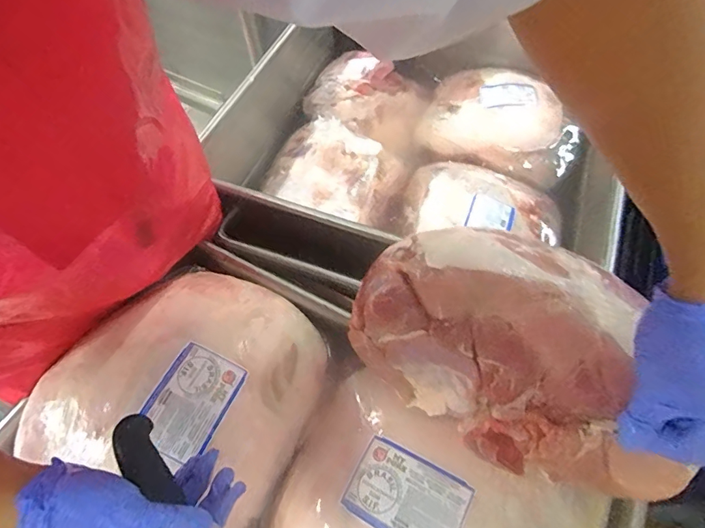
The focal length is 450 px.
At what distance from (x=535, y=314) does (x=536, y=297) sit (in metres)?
0.013

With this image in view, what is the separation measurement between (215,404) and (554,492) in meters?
0.331

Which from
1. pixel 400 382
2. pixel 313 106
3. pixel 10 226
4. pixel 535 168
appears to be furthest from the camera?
pixel 313 106

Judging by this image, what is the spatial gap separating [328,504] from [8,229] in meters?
0.380

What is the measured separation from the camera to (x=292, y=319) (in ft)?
1.803

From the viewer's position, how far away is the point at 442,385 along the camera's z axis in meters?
0.379

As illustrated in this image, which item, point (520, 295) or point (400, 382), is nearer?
point (520, 295)

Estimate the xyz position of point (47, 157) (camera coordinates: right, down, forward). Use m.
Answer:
(-0.106, -0.037, 0.152)

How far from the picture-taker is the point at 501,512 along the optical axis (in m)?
0.400

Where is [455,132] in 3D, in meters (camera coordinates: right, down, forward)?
(0.211, -0.270, 0.929)

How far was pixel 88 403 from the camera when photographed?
43.8 cm

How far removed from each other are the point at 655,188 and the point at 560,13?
11.4 cm

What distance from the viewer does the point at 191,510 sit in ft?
1.035

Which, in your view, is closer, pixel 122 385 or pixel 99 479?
pixel 99 479

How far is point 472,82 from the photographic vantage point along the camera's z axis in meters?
0.982

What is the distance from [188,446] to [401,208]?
0.557m

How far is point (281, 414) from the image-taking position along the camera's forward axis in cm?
47.5

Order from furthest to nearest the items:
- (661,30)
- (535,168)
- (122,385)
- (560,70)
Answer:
(535,168), (122,385), (560,70), (661,30)

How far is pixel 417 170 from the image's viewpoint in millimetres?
887

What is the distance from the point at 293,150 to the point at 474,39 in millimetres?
510

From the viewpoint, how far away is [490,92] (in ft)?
3.127

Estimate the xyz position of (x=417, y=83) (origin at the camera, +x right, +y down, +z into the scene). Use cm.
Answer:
(15.0, -41.8, 104.5)

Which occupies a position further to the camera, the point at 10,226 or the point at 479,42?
the point at 479,42
